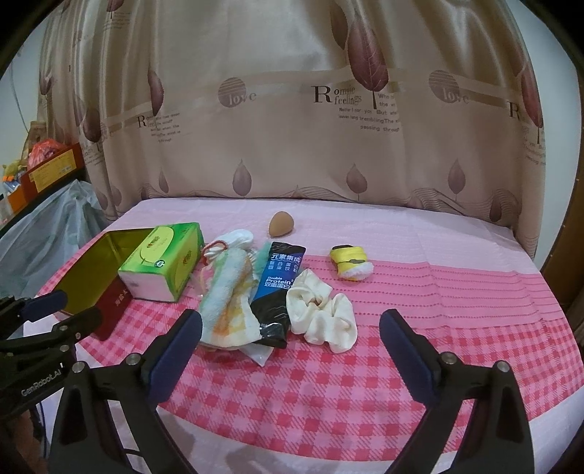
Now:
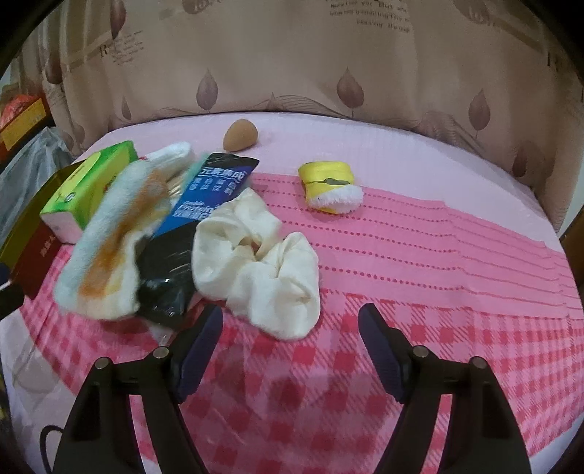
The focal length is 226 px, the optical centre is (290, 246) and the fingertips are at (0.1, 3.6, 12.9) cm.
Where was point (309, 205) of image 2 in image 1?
[340, 276]
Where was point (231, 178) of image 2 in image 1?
[294, 262]
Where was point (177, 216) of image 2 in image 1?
[268, 286]
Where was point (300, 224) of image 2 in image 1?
[336, 289]
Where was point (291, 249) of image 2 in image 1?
[338, 303]
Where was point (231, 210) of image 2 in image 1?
[303, 282]
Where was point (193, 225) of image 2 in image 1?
[283, 291]
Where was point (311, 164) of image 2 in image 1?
[339, 249]
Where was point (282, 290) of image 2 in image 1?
[337, 324]
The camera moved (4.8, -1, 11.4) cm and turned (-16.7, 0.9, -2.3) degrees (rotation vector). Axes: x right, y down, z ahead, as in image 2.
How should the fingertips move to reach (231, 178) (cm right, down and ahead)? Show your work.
Match in image 1: (294, 262)
Lens distortion: small
Corrected for the turn = (294, 262) rotated by (16.7, -0.9, 2.3) degrees = (291, 195)
Parallax in x = 291 - 231 = 60 px
Pixels from centre = 291 - 290 = 1 px
Depth = (focal length * move right - pixels from centre * move ahead) / parallax = (226 * 4.8 - 1 * 11.4) / 60 = (1084.8 - 11.4) / 60 = 1073.4 / 60 = 17.9 cm
Right of the camera ~ -4.9 cm
Down from the camera ~ -5.7 cm
From the fingertips = (right, down, depth) - fingertips = (-4.9, -5.7, 17.9) - (0.1, 3.6, 12.9) = (-5.0, -9.3, 5.0) cm
Between the fingers? no
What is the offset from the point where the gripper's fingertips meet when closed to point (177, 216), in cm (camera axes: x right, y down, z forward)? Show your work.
Match in image 1: (268, 286)
Lens distortion: too large to triangulate
Estimated depth ~ 14.3 cm
Right of the camera ~ -7.9 cm
Down from the camera ~ -2.1 cm
From the fingertips = (right, down, depth) - fingertips = (-7.9, -2.1, 14.3) - (0.1, 3.6, 12.9) = (-8.0, -5.7, 1.4) cm
Between the fingers? no
